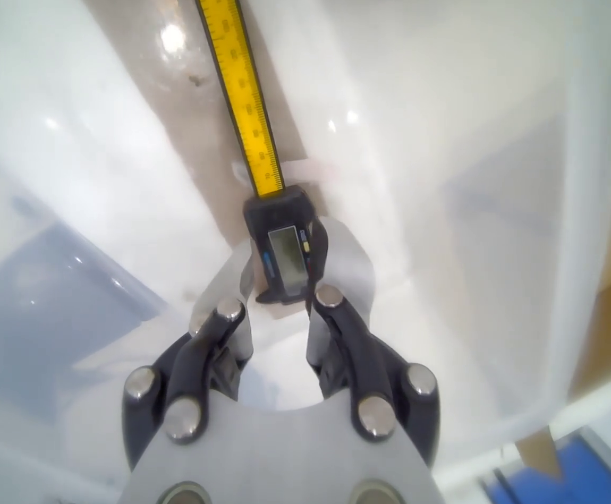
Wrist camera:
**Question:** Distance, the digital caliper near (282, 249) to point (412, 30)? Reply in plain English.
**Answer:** Around 116 mm, point to point.

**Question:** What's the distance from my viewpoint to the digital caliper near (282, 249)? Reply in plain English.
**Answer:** Its depth is about 126 mm.

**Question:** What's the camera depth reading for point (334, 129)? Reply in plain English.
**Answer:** I'd estimate 126 mm.

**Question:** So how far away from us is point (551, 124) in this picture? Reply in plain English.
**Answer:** It's about 144 mm away.

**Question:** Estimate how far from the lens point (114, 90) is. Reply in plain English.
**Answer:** Somewhere near 100 mm.

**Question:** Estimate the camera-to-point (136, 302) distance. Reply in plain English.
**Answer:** 158 mm, roughly.

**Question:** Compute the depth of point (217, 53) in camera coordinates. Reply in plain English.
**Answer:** About 95 mm.

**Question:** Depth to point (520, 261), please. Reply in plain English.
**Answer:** It's 198 mm away.

